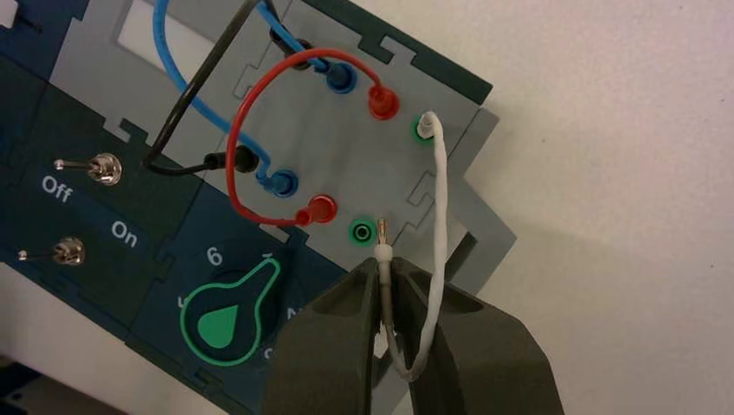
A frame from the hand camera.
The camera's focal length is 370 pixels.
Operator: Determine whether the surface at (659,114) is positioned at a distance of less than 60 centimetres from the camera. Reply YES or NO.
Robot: YES.
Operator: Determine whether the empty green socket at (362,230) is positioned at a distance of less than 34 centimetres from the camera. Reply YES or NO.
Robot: YES.
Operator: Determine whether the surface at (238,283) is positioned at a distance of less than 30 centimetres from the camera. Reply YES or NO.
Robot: YES.
